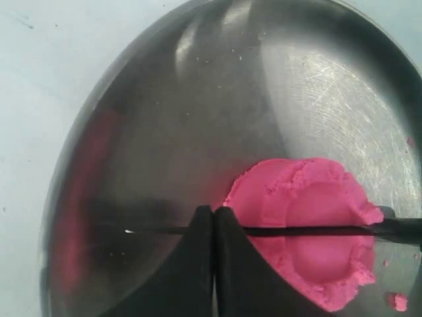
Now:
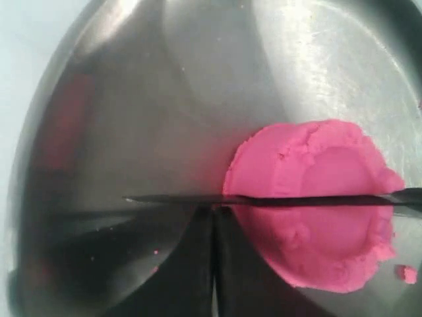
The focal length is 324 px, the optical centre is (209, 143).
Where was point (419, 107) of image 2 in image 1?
[407, 142]
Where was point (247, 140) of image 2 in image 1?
[243, 174]
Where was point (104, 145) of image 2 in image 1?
[122, 176]
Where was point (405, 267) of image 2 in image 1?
[396, 294]
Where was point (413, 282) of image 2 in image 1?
[403, 309]
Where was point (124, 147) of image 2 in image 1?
[139, 178]
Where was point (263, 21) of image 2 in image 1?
[261, 69]
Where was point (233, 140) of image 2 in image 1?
[233, 172]
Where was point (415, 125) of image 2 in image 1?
[403, 160]
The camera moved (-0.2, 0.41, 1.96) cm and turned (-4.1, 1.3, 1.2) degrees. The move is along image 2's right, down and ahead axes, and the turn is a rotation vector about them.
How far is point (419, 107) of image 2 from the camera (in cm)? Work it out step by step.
Match in image 1: (407, 142)
Lens distortion: small
Without the rotation = (407, 142) rotated by (4.1, -1.3, -1.2) degrees = (397, 115)
Parallax in x = 397 - 419 = -22 px
Pixels from centre = 397 - 209 = 188 px
Depth = (focal length · move right - pixels from centre · move ahead) / parallax = (324 · (-0.2) - 188 · 1.96) / (-22) = (-64.8 - 368.48) / (-22) = -433.28 / (-22) = 19.7 cm
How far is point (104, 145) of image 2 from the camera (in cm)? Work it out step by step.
Match in image 1: (122, 176)
Lens distortion: small
Without the rotation = (122, 176) rotated by (4.1, -1.3, -1.2) degrees = (115, 155)
Parallax in x = 115 - 104 = 11 px
Pixels from centre = 115 - 209 = -94 px
Depth = (focal length · move right - pixels from centre · move ahead) / parallax = (324 · (-0.2) - (-94) · 1.96) / 11 = (-64.8 - (-184.24)) / 11 = 119.44 / 11 = 10.9 cm
